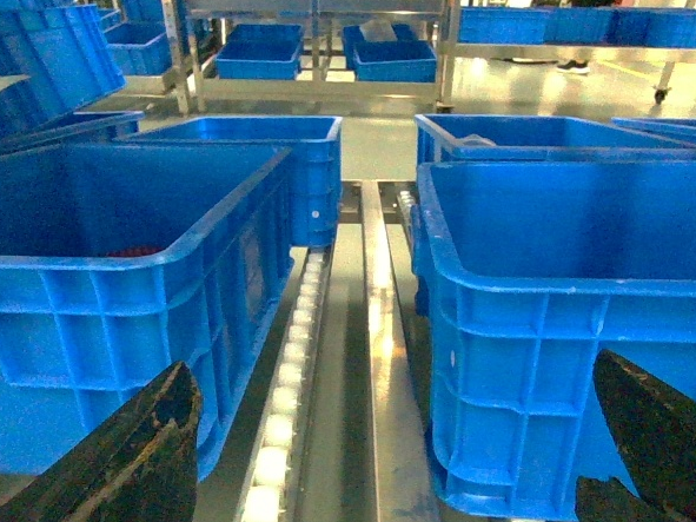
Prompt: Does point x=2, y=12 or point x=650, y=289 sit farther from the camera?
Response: Probably point x=2, y=12.

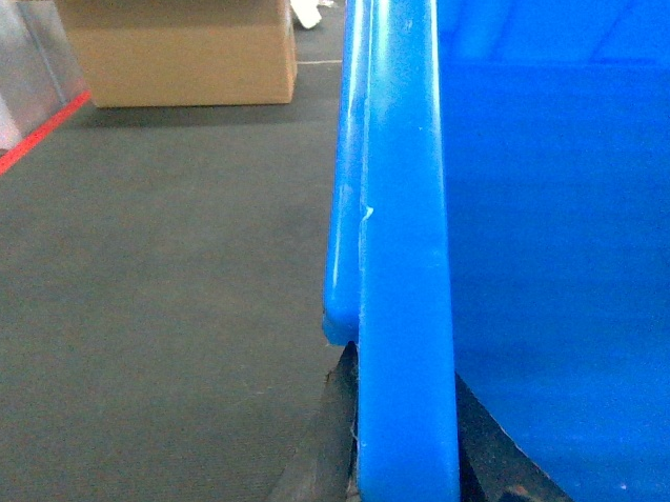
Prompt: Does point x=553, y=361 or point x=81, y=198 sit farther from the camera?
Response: Probably point x=81, y=198.

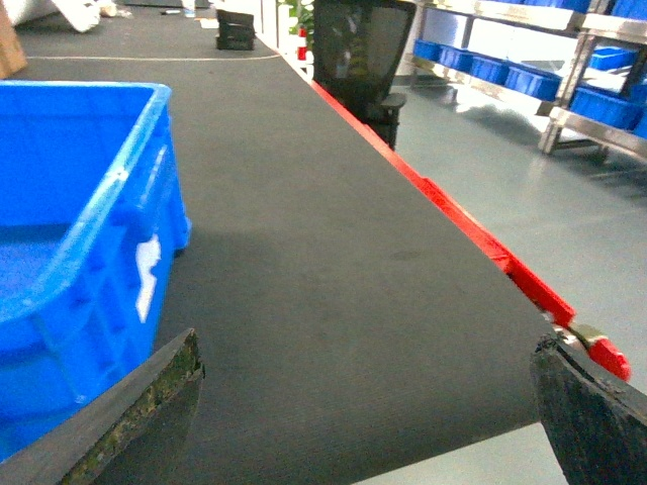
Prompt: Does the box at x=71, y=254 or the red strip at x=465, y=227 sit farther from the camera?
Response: Probably the red strip.

